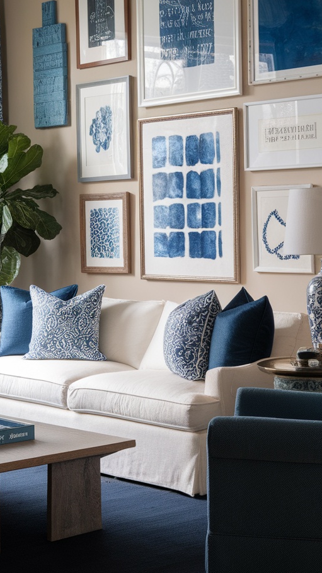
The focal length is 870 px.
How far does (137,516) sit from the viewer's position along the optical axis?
3624 millimetres

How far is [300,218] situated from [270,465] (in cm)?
136

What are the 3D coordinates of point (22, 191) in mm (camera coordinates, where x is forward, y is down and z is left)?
(5806, -637, 930)

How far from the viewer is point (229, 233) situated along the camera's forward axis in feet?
16.5

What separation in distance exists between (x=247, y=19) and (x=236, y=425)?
2977mm

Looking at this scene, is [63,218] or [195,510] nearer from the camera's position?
[195,510]

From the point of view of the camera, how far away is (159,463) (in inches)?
157

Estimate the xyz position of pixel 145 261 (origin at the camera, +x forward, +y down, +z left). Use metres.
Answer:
(5.52, -0.16, 0.10)

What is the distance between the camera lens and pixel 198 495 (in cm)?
387

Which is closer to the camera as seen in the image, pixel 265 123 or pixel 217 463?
pixel 217 463

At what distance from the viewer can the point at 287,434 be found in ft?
8.55

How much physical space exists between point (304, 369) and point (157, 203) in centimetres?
222

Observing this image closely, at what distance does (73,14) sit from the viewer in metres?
5.86

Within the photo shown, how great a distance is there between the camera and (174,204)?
5.33 metres

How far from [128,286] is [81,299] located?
2.53 ft

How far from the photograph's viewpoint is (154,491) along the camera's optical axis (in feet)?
13.1

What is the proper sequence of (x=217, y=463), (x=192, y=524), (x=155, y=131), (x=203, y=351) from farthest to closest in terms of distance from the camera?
1. (x=155, y=131)
2. (x=203, y=351)
3. (x=192, y=524)
4. (x=217, y=463)

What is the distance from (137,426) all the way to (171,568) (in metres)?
1.14

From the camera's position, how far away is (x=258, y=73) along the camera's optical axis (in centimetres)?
483

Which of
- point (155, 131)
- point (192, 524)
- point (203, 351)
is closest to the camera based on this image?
point (192, 524)

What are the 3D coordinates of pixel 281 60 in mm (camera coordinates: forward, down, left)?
(4719, -1243, -660)

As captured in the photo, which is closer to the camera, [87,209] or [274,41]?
[274,41]

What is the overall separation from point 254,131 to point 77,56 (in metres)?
1.61
